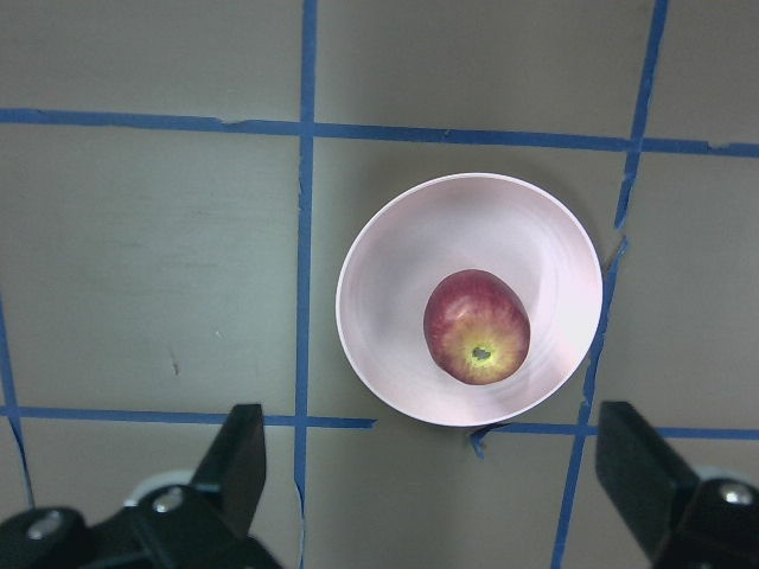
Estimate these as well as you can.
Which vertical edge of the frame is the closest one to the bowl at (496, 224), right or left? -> Right
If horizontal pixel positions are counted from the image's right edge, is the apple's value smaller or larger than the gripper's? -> Smaller
